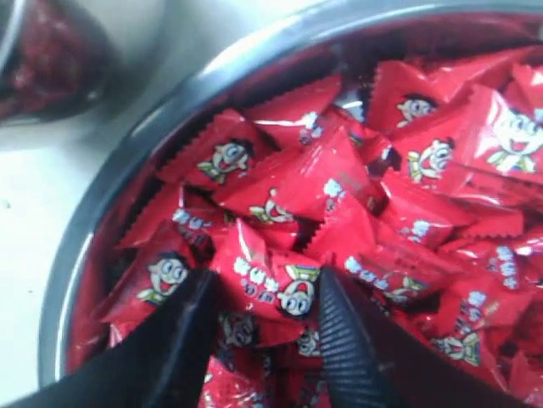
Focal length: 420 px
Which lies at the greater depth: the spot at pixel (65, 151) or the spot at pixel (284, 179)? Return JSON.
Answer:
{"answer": "spot at pixel (65, 151)"}
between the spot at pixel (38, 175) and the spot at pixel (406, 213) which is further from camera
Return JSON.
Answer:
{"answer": "spot at pixel (38, 175)"}
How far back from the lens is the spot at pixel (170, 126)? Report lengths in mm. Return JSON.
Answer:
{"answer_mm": 109}
